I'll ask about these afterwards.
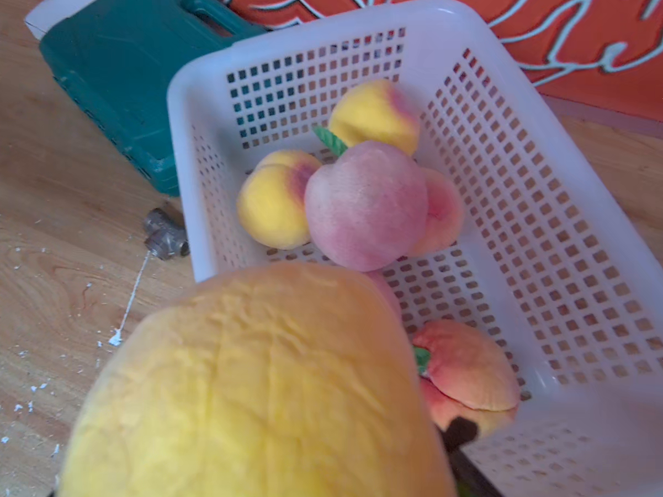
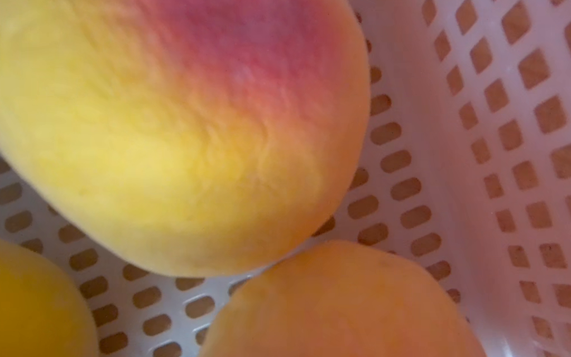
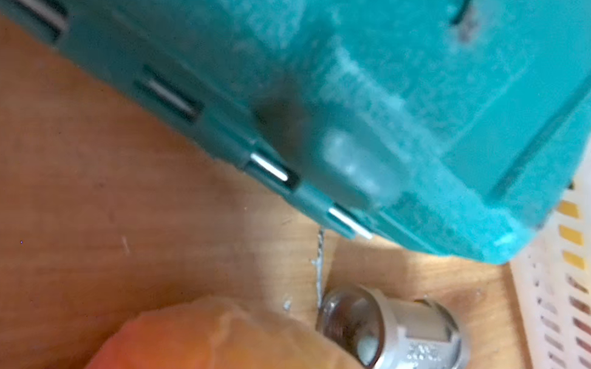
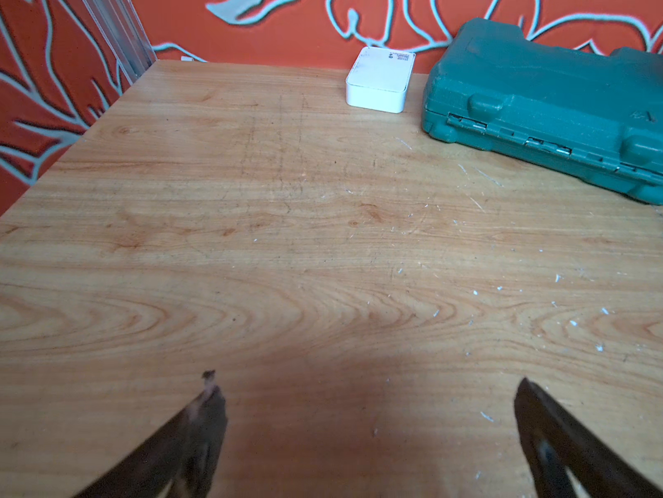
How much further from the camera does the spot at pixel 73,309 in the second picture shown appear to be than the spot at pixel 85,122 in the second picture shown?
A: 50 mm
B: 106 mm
A

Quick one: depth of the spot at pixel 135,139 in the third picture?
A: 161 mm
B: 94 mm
B

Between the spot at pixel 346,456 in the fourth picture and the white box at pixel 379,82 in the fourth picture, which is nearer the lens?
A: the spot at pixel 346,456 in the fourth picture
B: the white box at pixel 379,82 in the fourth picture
A

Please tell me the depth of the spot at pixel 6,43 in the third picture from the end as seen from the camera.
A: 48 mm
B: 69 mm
B

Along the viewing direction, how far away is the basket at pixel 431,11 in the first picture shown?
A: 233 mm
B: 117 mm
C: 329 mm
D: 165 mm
C

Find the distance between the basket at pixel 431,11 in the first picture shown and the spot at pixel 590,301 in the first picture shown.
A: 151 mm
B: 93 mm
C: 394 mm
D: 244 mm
D

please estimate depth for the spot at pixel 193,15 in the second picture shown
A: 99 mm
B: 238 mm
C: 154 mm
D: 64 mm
D

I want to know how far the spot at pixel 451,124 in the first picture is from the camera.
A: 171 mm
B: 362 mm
B

